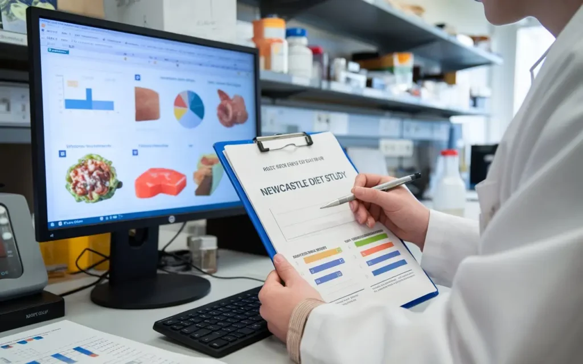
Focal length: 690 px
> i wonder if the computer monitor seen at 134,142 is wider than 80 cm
no
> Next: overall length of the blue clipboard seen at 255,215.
about 39.2 cm
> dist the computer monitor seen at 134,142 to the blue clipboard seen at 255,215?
about 26.7 cm
